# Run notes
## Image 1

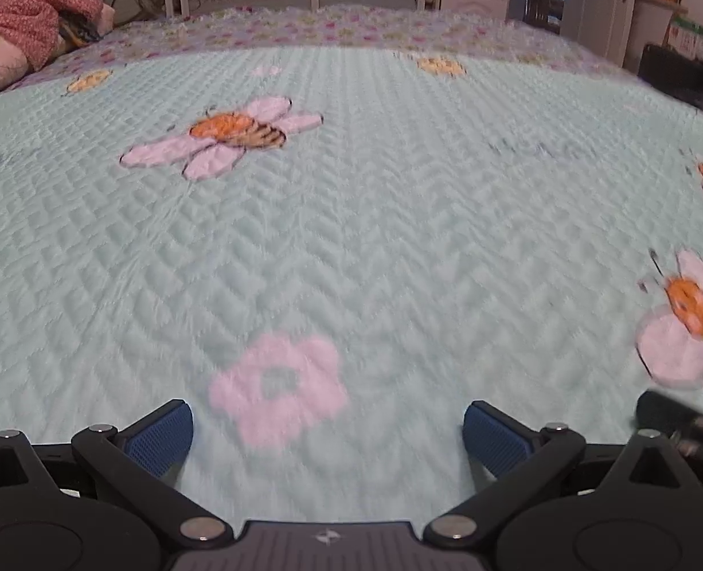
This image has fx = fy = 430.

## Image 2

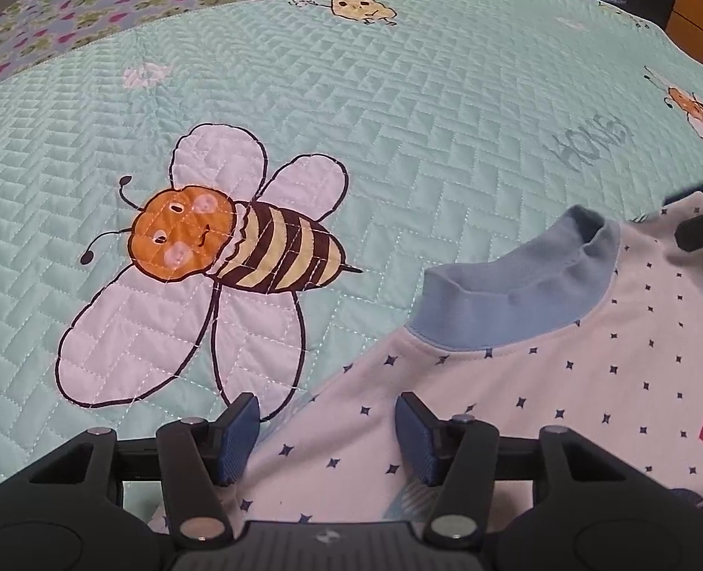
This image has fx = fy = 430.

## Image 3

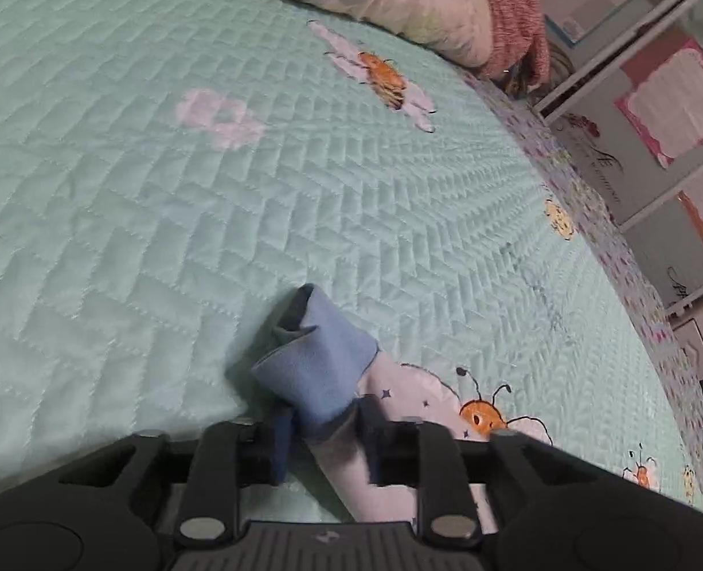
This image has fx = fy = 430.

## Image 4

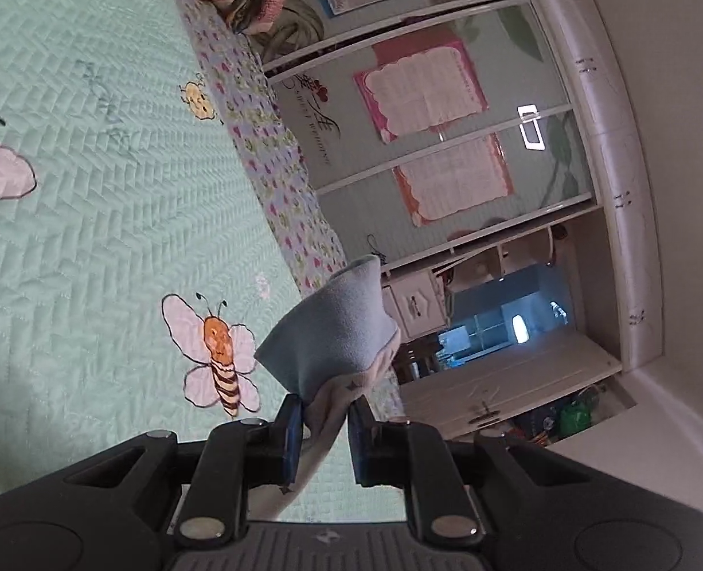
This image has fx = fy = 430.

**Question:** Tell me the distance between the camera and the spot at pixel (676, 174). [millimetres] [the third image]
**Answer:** 1661 millimetres

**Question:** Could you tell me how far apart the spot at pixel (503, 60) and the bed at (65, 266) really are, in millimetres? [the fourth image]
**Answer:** 2430 millimetres

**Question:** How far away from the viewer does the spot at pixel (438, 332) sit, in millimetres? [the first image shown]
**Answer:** 175 millimetres

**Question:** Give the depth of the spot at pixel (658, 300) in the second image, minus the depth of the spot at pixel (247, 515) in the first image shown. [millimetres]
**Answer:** 67 millimetres

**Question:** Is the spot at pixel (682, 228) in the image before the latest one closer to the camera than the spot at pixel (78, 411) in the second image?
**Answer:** nope

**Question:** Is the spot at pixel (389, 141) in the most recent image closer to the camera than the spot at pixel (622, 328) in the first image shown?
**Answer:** nope

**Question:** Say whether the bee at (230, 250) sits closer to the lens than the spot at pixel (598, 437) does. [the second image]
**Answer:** nope

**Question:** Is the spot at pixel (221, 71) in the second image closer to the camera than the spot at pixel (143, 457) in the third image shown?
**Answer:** nope

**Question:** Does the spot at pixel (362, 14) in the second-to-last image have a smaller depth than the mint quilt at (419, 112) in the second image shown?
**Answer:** nope

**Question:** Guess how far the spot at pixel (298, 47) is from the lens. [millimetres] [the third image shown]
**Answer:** 350 millimetres

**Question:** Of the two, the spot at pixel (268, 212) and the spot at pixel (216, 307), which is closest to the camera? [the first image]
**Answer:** the spot at pixel (216, 307)

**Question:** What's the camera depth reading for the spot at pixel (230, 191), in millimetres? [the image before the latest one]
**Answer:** 200 millimetres

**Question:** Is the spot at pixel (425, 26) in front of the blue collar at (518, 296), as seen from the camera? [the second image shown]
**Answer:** nope

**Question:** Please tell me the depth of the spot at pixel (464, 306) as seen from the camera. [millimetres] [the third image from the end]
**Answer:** 174 millimetres

